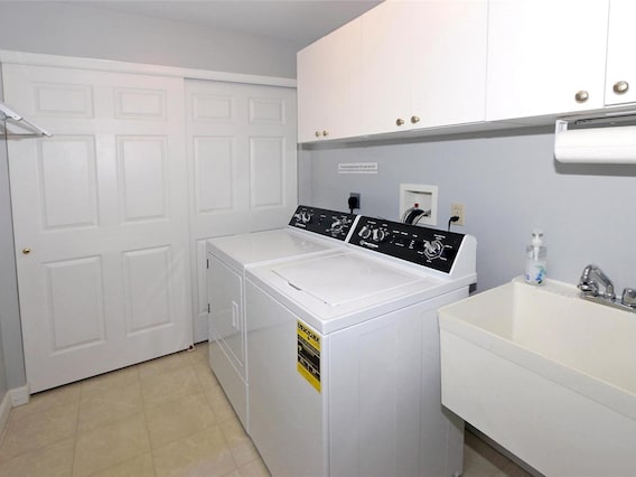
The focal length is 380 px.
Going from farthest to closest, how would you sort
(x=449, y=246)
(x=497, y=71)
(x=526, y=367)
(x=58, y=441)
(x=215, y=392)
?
(x=215, y=392) > (x=58, y=441) > (x=449, y=246) > (x=497, y=71) > (x=526, y=367)

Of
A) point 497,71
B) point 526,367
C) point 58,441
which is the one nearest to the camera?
point 526,367

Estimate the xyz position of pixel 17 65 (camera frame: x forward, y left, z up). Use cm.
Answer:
(204, 158, 91)

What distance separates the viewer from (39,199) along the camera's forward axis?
2.18 metres

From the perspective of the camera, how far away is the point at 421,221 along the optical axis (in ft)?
6.51

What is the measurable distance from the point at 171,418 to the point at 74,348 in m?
0.83

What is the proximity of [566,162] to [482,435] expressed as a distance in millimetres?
1362

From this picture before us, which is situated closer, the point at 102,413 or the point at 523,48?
the point at 523,48

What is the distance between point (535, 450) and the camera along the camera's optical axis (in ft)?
3.41

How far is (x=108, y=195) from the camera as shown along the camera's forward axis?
236 cm

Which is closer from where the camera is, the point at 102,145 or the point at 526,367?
the point at 526,367

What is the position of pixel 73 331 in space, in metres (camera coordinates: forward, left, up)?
(2.37, 1.50, -0.57)

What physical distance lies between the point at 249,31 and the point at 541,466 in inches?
109

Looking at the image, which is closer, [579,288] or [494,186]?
[579,288]

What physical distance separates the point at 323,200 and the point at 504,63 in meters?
1.80

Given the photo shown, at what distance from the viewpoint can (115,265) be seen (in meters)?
2.45

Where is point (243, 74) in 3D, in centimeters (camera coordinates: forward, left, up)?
(264, 51, 113)

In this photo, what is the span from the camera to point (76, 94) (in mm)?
2197

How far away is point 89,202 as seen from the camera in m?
2.31

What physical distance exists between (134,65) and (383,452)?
2.43 metres

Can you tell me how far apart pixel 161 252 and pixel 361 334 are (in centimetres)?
182

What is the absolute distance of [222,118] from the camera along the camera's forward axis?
8.74 ft

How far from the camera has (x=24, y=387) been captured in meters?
2.22
